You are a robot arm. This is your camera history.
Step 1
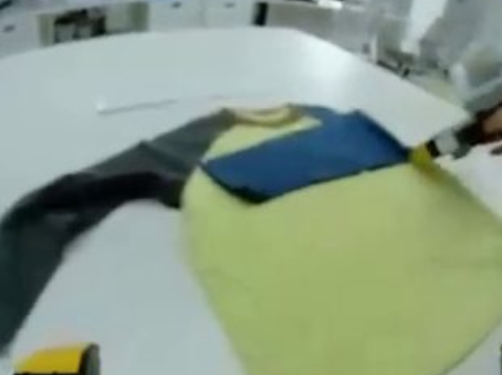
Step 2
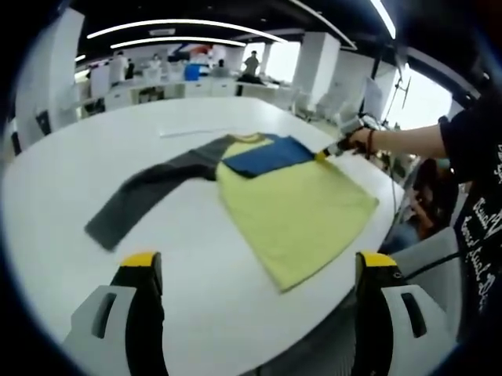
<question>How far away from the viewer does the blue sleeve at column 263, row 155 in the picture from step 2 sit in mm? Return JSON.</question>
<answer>{"estimate_mm": 441}</answer>
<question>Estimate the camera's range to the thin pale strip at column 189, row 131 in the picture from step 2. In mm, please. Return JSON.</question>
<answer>{"estimate_mm": 497}</answer>
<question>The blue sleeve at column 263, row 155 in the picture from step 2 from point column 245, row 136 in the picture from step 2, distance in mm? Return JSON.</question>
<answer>{"estimate_mm": 137}</answer>
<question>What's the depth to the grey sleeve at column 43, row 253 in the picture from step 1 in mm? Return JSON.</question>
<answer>{"estimate_mm": 264}</answer>
